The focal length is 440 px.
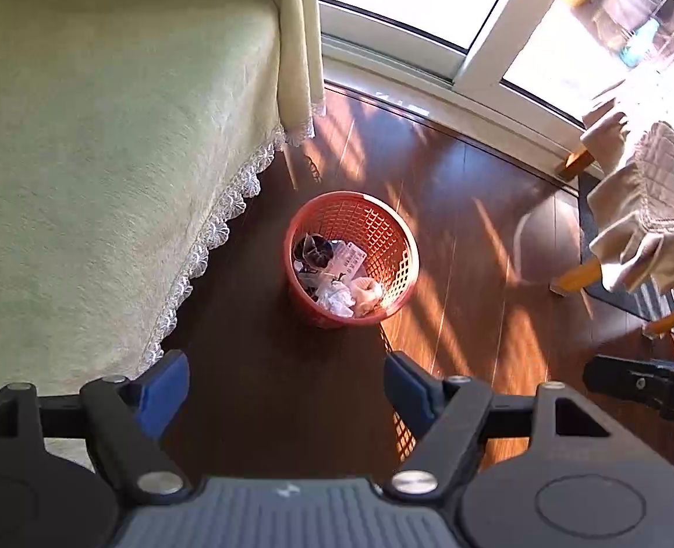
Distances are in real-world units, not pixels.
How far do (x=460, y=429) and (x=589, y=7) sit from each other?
208.7 centimetres

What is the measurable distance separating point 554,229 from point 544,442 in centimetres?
108.3

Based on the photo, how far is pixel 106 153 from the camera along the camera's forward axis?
37.9cm

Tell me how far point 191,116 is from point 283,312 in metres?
0.42

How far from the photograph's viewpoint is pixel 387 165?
0.95 m

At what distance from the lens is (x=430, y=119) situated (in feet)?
3.40

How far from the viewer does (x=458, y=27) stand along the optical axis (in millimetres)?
1012

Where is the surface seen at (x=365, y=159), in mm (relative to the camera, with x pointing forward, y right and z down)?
(945, 65, -255)

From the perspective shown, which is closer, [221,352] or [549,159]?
[221,352]

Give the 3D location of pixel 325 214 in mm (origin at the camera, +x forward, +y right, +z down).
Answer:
(721, -19, -100)

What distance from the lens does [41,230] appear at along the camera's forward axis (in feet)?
1.09

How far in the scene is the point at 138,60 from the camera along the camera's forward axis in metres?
0.42

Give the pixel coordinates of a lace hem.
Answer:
(199, 256)

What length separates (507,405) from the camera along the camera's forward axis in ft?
0.30

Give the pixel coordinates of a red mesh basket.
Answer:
(402, 238)

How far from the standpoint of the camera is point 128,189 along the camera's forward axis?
391 mm

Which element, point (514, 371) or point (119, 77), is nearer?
point (119, 77)

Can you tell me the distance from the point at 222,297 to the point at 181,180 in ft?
1.15
